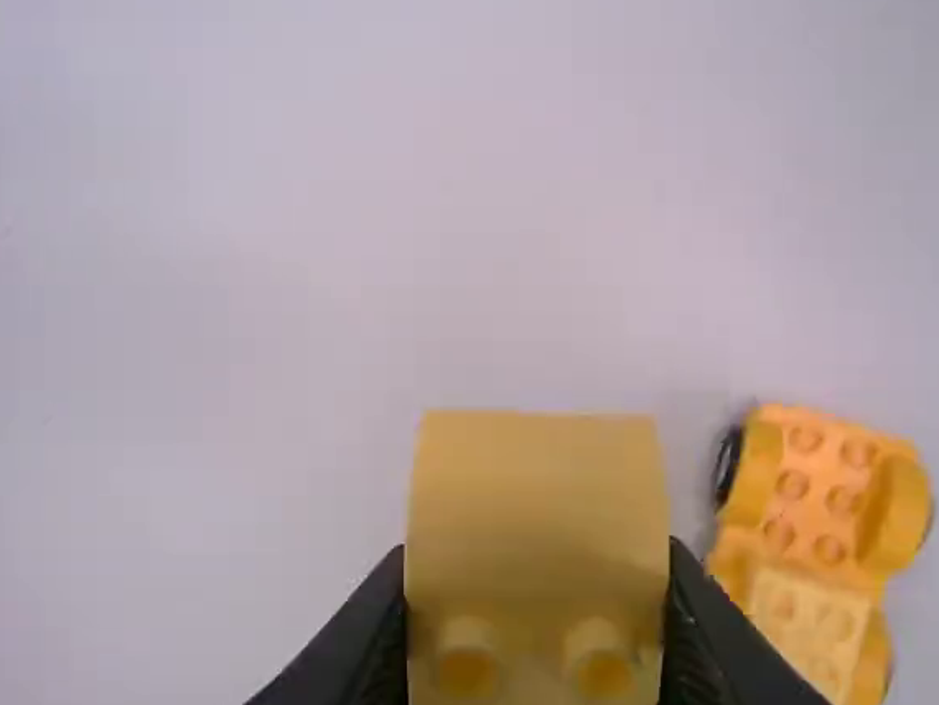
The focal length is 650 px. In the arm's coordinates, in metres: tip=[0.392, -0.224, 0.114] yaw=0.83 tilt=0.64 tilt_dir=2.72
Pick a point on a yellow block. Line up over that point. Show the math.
Yellow block: pixel (536, 511)
Spot straight below the gripper: (536, 577)
Offset right in the image ≈ 0.004 m
Offset up in the image ≈ 0.010 m
Image right, in the arm's axes = (cos(yaw), sin(yaw)) = (cos(0.83), sin(0.83)) = (0.675, 0.738)
Image up, in the arm's axes = (-sin(yaw), cos(yaw)) = (-0.738, 0.675)
Move = offset right × image right + offset up × image up = 0.004 × (0.675, 0.738) + 0.010 × (-0.738, 0.675) = (-0.005, 0.010) m
New position = tip + move = (0.392, -0.224) + (-0.005, 0.010) = (0.387, -0.214) m
Distance to move = √((-0.005)² + 0.010²) = 0.011 m
Lined up before the move (within 0.02 m)? 0.011 < 0.02, so yes
